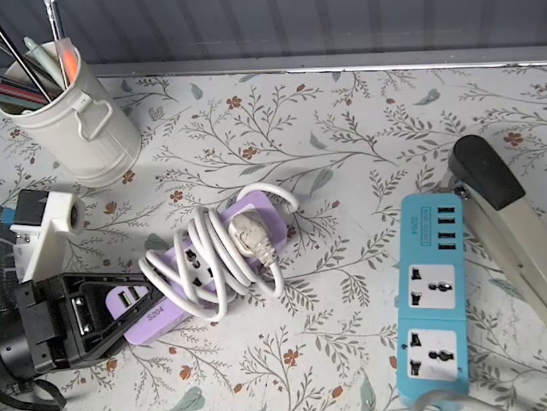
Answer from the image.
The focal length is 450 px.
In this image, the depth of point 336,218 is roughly 42 centimetres.
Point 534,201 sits 37 centimetres from the camera.
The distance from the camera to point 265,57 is 59 centimetres.
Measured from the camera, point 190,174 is 50 centimetres away.
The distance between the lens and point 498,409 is 28 centimetres.
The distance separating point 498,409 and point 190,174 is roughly 36 centimetres.
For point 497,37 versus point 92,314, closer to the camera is point 92,314.
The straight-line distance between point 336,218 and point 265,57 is 26 centimetres.
